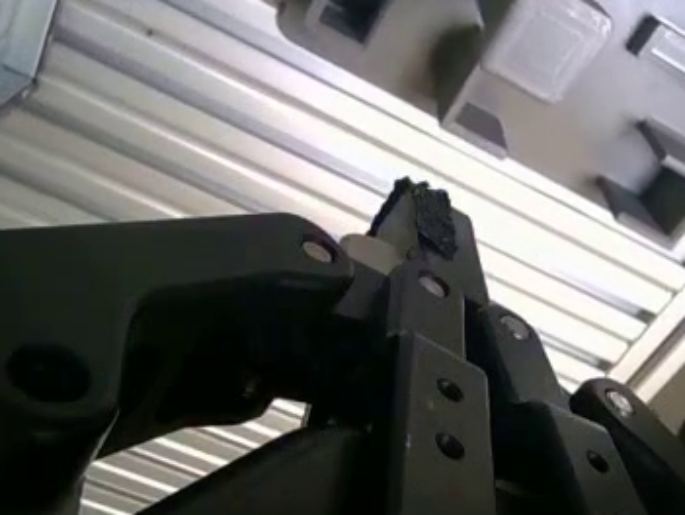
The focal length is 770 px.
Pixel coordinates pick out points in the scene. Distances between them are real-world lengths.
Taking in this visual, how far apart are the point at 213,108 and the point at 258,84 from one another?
0.085 feet

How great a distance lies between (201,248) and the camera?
9.4 centimetres

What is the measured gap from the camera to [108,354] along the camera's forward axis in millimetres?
75

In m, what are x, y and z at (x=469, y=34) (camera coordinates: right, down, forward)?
(0.056, -0.098, 0.336)

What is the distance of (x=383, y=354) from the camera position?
98 millimetres

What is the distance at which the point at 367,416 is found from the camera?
9.5 centimetres

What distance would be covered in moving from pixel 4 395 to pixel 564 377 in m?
0.417

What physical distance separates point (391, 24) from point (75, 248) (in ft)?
0.905

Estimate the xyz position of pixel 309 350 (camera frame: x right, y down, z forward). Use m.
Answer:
(-0.004, 0.013, 0.108)

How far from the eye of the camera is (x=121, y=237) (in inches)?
3.60

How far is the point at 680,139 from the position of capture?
35.3 cm

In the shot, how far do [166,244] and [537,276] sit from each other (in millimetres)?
342

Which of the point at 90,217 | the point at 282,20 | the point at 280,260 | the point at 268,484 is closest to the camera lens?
the point at 268,484

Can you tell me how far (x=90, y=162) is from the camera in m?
0.390

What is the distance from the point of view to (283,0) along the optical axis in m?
0.341

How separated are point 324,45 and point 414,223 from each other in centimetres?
22.3

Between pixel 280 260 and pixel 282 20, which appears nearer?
pixel 280 260

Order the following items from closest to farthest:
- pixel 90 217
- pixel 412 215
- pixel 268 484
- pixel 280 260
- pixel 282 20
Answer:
pixel 268 484 < pixel 280 260 < pixel 412 215 < pixel 282 20 < pixel 90 217

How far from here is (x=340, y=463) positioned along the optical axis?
0.271ft

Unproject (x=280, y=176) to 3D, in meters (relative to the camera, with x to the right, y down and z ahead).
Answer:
(-0.030, -0.040, 0.388)

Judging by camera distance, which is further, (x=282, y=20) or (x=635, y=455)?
(x=282, y=20)

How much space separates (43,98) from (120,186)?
0.176 feet
